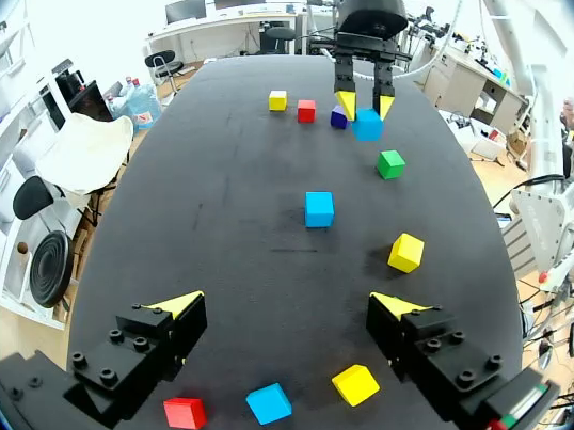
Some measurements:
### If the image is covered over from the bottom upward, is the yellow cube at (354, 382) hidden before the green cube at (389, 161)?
yes

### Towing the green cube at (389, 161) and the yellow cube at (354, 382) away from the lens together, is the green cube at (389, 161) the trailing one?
no

